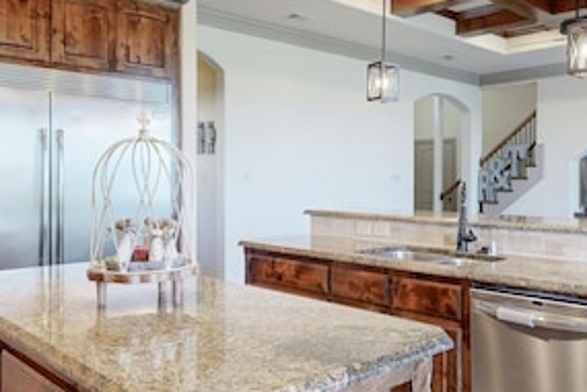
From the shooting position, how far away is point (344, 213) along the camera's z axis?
3928 mm

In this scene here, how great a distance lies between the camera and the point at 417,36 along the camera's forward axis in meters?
6.50

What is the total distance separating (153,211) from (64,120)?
35.9 inches

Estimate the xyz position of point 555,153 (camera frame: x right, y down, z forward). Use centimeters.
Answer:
(360, -59, 812)

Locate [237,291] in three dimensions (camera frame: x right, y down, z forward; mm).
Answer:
(-177, 309, 1972)

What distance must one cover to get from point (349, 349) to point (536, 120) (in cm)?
791

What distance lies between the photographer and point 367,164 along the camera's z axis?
722 centimetres

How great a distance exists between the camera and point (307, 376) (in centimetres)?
118

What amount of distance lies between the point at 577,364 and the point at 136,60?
3288 millimetres

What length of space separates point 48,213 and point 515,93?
9.19 m

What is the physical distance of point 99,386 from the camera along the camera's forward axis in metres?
1.16

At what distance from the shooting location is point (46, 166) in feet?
12.2

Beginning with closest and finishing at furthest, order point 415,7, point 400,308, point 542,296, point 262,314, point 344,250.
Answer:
point 262,314
point 542,296
point 400,308
point 344,250
point 415,7

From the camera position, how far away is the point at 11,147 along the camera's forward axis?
3.60 meters

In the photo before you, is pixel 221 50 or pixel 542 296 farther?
pixel 221 50

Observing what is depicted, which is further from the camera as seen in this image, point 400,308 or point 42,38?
point 42,38

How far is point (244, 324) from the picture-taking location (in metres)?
1.56

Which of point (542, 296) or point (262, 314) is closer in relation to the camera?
point (262, 314)

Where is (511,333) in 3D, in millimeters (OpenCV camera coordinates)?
(843, 525, 2301)

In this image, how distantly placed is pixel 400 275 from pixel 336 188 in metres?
4.17

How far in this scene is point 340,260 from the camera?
303 centimetres

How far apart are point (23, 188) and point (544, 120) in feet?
22.7

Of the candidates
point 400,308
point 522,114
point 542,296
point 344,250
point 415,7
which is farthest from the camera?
point 522,114
